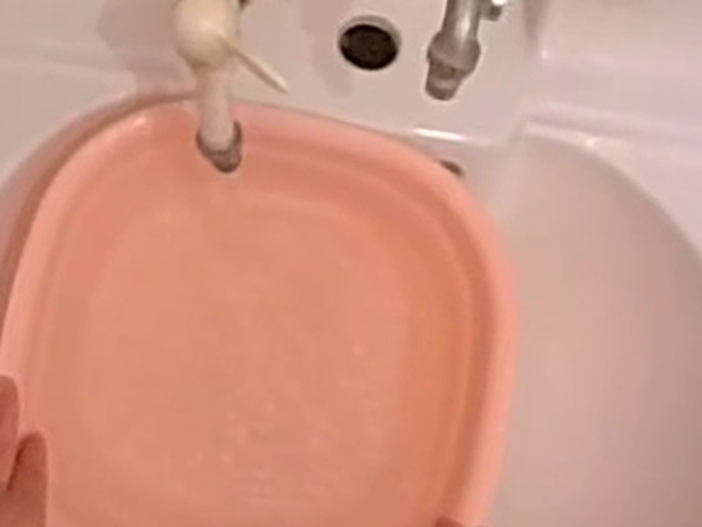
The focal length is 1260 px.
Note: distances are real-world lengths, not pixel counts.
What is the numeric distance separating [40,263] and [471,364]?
25.2cm

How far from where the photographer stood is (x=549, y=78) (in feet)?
2.531

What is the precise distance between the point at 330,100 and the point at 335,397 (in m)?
0.186

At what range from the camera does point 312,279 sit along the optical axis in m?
0.802

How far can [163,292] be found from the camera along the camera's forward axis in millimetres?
794

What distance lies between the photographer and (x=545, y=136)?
2.514 feet

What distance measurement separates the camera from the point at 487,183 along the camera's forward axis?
0.791 metres

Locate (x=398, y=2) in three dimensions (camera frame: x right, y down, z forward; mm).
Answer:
(28, -156, 764)

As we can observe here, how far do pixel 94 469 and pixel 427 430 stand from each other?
204mm

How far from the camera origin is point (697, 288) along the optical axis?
0.771 m

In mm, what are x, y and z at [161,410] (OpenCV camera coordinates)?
(-118, 92, 793)

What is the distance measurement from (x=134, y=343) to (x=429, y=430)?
0.608ft

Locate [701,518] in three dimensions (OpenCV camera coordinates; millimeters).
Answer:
(192, 142, 779)

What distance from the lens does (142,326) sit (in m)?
0.791

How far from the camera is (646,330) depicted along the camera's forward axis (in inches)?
31.36

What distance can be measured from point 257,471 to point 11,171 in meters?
0.242

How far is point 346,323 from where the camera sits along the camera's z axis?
802 millimetres

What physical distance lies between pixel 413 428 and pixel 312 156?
174 mm
